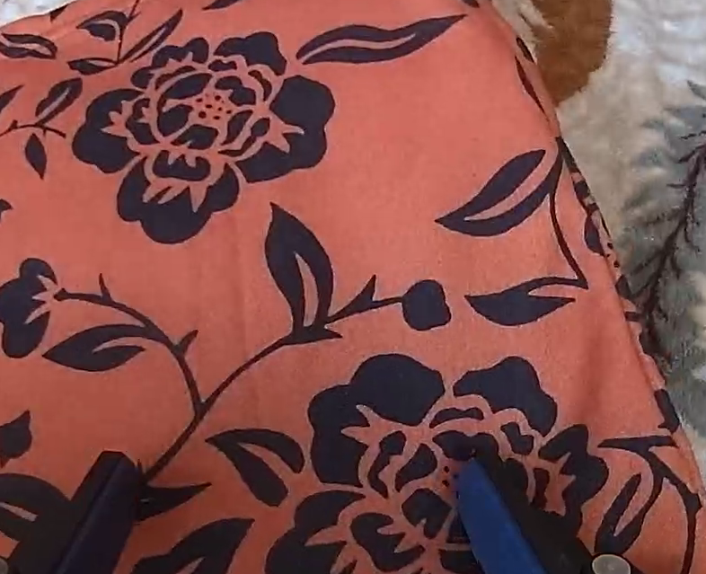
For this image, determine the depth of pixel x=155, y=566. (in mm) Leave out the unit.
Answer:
104
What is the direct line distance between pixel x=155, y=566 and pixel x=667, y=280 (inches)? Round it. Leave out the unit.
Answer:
6
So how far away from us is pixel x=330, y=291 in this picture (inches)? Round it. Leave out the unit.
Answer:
5
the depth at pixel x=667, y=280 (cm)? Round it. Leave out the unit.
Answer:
15
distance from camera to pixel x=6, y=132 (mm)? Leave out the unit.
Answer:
156
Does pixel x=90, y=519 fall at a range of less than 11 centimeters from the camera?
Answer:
Yes.
